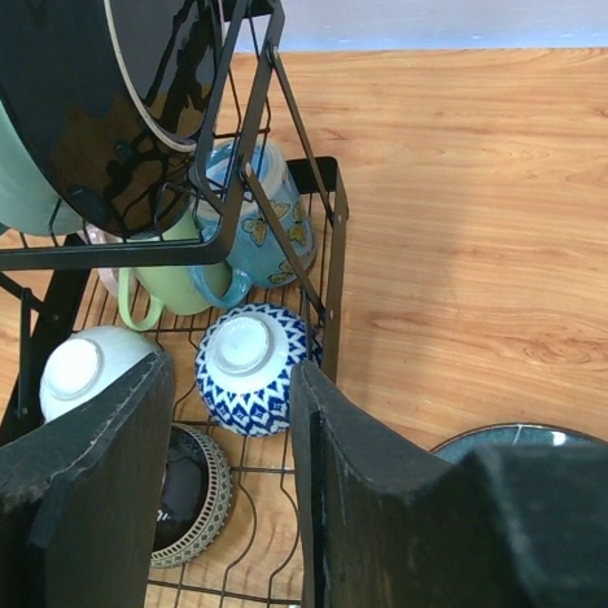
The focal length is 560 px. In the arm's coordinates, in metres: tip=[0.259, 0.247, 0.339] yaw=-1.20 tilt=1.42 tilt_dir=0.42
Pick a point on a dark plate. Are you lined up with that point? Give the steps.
Dark plate: pixel (101, 56)
Going straight down, the gripper lands at: (389, 534)
Error right in the image ≈ -0.055 m
Error up in the image ≈ 0.142 m
Image right, in the arm's axes = (cos(yaw), sin(yaw)) = (cos(-1.20), sin(-1.20)) = (0.362, -0.932)
Image up, in the arm's axes = (-sin(yaw), cos(yaw)) = (0.932, 0.362)
Move = error right × image right + error up × image up = -0.055 × (0.362, -0.932) + 0.142 × (0.932, 0.362) = (0.112, 0.103) m
Target = tip + move = (0.259, 0.247) + (0.112, 0.103) = (0.371, 0.350) m
Distance to move = √(0.112² + 0.103²) = 0.152 m
Lined up (within 0.02 m)? 0.152 ≥ 0.02, so no
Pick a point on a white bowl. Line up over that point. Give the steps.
White bowl: pixel (97, 354)
Going straight down, the gripper lands at: (389, 534)
Error right in the image ≈ -0.212 m
Error up in the image ≈ 0.139 m
Image right, in the arm's axes = (cos(yaw), sin(yaw)) = (cos(-1.20), sin(-1.20)) = (0.362, -0.932)
Image up, in the arm's axes = (-sin(yaw), cos(yaw)) = (0.932, 0.362)
Move = error right × image right + error up × image up = -0.212 × (0.362, -0.932) + 0.139 × (0.932, 0.362) = (0.053, 0.248) m
Target = tip + move = (0.259, 0.247) + (0.053, 0.248) = (0.312, 0.495) m
Distance to move = √(0.053² + 0.248²) = 0.254 m
Lined up already (within 0.02 m)? 0.254 ≥ 0.02, so no
